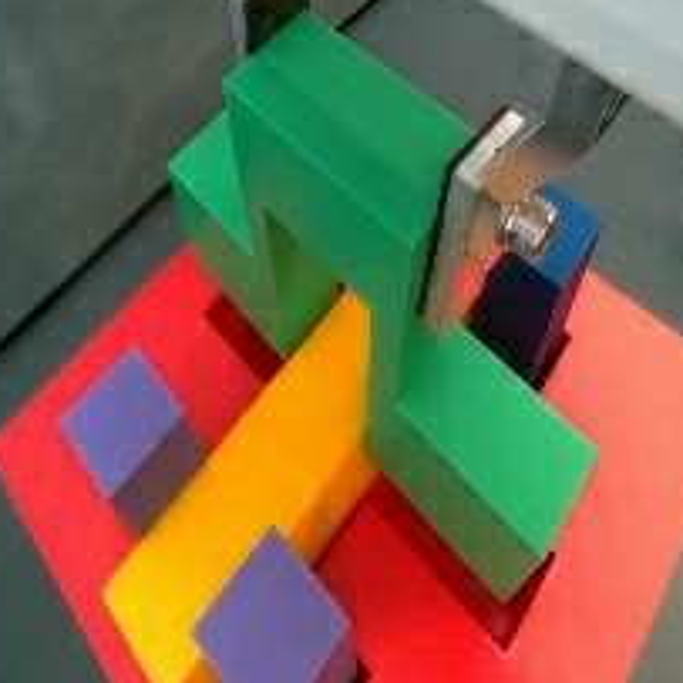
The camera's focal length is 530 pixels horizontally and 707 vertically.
**need distance the point at (11, 55) to the point at (496, 95)
I need it in mm. Digits only.**
324

**farther from camera: the point at (442, 203) or the point at (610, 146)?**
point at (610, 146)

**Taking 28 mm as the threshold, is the point at (573, 38) beyond it from the camera? Reply YES or NO.**
YES

**Tell me the distance from the camera to the point at (523, 550). I need it in mm. Digits only.**
152

**The point at (496, 95) — depth (mm)? Digits only.**
385

**What depth would a depth sensor at the camera report for the point at (11, 55) (mm)? Digits only.**
305

**Tell me the distance between the point at (523, 550) and the point at (627, 587). I need it in mm. Digits only.**
64

**Depth estimate for the point at (627, 587), please. I need it in mm. Digits only.**
189

